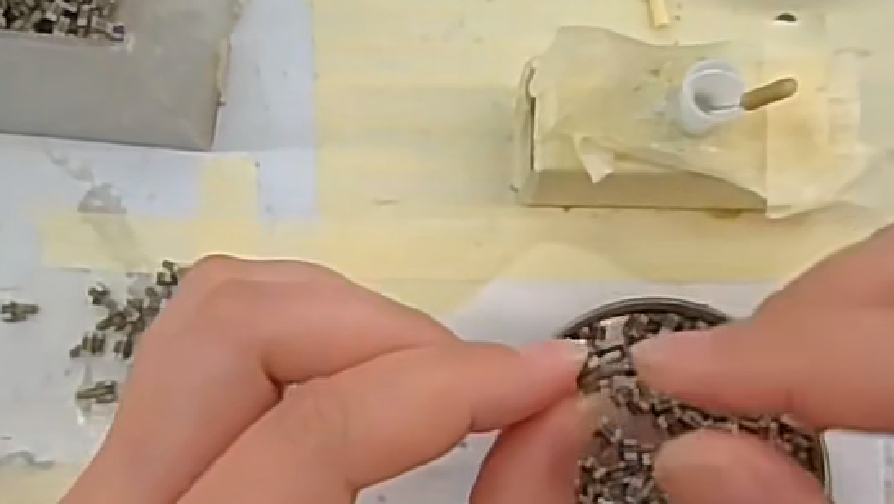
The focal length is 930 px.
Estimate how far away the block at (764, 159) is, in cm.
23.2
